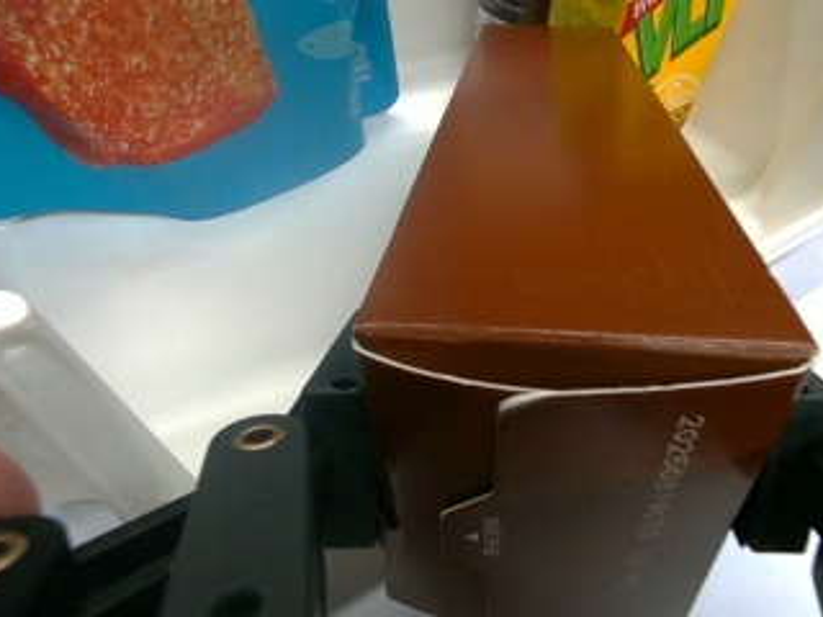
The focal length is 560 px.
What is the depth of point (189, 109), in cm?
16.6
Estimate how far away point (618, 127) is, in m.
0.108
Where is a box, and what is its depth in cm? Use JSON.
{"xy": [585, 345], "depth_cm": 5.7}
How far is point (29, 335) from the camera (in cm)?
6.5
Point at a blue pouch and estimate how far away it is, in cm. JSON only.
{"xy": [14, 176], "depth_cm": 16.9}
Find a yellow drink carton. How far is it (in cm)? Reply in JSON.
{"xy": [667, 32], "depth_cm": 21.7}
